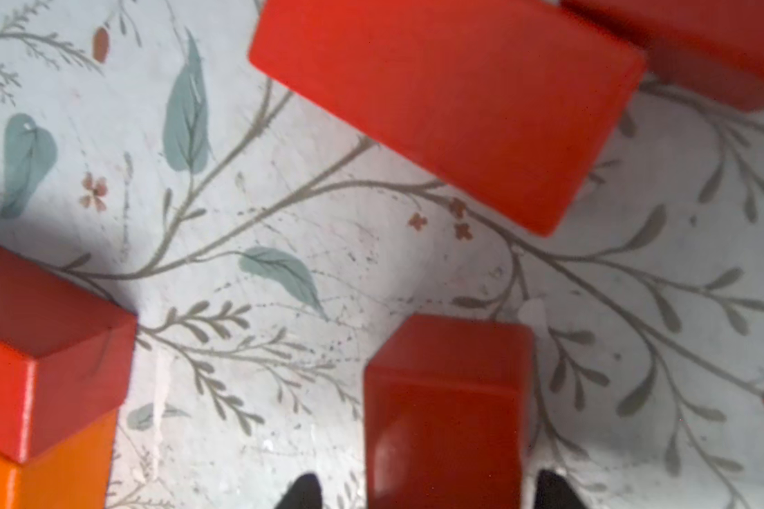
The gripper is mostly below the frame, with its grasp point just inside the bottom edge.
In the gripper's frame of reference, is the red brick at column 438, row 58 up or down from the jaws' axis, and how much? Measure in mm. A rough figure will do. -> The gripper should go 78 mm up.
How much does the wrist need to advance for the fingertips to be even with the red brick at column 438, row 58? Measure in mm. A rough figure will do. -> Roughly 16 mm.
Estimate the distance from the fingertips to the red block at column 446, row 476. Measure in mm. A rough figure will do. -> Estimated at 18 mm.
